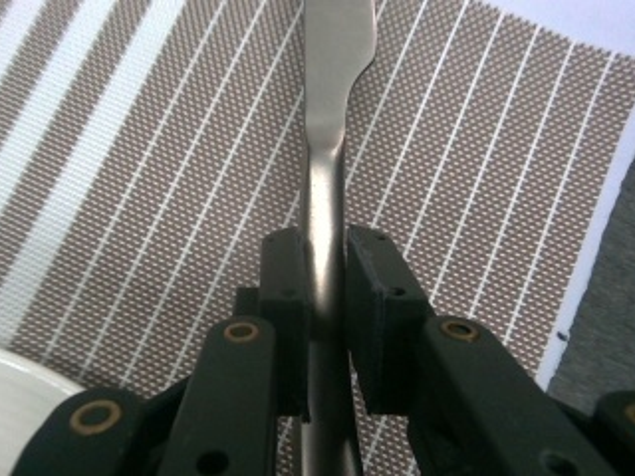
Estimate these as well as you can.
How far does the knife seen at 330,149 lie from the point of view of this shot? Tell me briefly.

The knife seen at 330,149 sits 106 mm from the camera.

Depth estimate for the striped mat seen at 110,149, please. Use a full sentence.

In this image, the depth of the striped mat seen at 110,149 is roughly 137 mm.

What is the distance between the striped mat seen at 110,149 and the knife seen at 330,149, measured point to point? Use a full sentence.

The straight-line distance between the striped mat seen at 110,149 and the knife seen at 330,149 is 78 mm.

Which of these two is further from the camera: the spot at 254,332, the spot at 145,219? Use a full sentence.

From the camera's viewpoint, the farther of the spot at 254,332 and the spot at 145,219 is the spot at 145,219.

